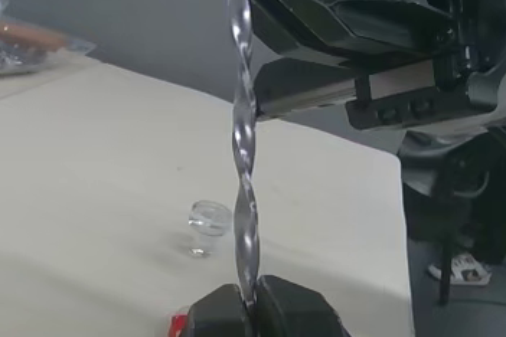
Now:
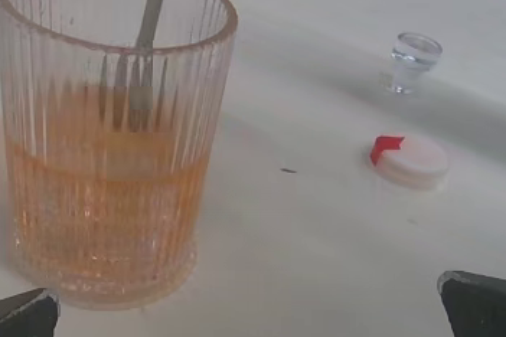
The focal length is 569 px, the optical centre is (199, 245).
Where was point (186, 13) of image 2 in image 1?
out of view
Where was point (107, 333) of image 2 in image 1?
out of view
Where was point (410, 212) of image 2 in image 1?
out of view
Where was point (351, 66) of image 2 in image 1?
[154, 232]
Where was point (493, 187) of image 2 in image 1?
out of view
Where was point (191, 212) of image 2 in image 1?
out of view
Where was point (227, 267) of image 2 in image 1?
out of view
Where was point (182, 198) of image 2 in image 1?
out of view
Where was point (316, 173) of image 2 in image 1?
out of view
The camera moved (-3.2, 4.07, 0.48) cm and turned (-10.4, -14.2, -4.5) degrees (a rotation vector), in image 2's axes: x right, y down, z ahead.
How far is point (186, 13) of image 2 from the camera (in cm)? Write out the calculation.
In image 1: out of view, so can't triangulate
Estimated depth ≈ 18.7 cm
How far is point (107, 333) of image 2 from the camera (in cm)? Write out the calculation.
In image 1: out of view, so can't triangulate
Estimated depth ≈ 19.4 cm
